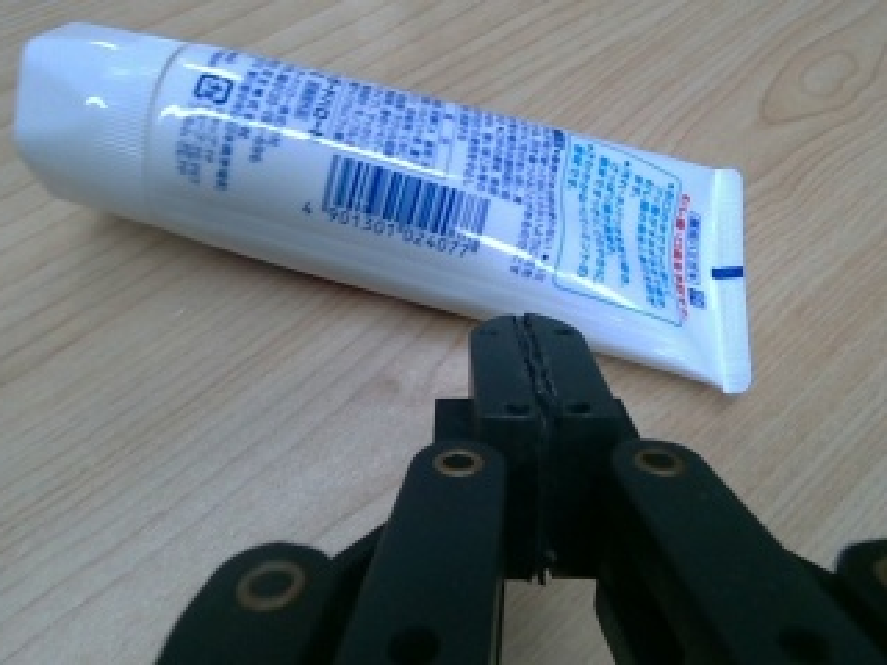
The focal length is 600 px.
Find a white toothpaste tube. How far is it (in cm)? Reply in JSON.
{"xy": [419, 198], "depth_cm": 12.0}
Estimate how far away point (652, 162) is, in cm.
14.4
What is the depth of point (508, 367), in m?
0.087
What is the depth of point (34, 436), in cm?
12.1
